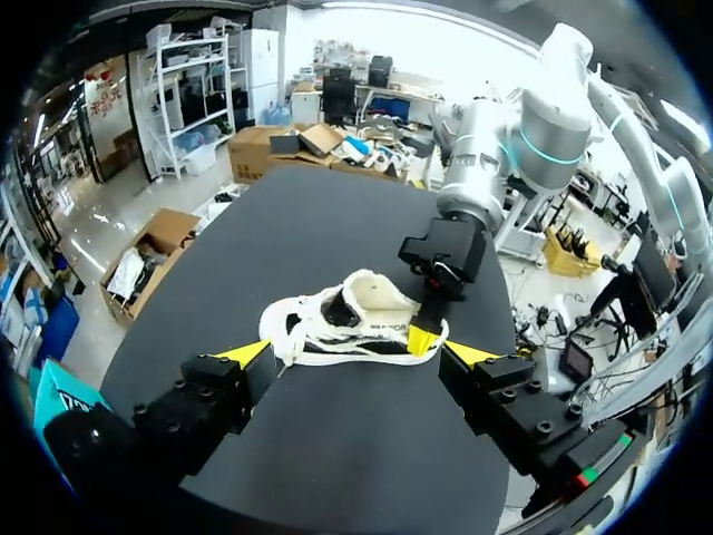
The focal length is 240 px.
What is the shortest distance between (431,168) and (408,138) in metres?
0.990

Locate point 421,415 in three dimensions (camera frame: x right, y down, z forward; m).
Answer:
(0.085, 0.209, 0.263)

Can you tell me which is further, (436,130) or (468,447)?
(436,130)

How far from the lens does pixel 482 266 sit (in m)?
0.470

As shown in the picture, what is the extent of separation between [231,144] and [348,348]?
1803mm

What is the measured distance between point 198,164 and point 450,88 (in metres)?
4.275

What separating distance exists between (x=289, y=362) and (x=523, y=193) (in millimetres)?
1445

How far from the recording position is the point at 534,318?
51.14 inches

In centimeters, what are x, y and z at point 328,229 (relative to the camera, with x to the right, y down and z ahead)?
(-6.6, -7.0, 50.0)

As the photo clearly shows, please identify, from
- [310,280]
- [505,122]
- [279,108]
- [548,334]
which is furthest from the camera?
[279,108]

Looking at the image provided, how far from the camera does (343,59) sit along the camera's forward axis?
3292mm

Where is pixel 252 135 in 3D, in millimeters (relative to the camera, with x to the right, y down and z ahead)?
(-811, -962, 1478)

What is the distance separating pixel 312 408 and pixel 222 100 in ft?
12.433

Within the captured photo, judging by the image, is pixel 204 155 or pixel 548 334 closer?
pixel 548 334

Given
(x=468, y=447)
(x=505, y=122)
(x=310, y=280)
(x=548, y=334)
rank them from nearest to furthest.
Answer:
(x=468, y=447) → (x=505, y=122) → (x=310, y=280) → (x=548, y=334)

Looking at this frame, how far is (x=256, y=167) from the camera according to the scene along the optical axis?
1526mm

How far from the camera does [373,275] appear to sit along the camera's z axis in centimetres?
26.6

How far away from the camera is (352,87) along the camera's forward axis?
2746 mm

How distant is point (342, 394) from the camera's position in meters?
0.278

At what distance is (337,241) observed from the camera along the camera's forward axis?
476 mm

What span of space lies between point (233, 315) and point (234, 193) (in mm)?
1466

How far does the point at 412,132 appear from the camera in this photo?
57.02 inches

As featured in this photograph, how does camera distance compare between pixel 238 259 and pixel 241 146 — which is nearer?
pixel 238 259
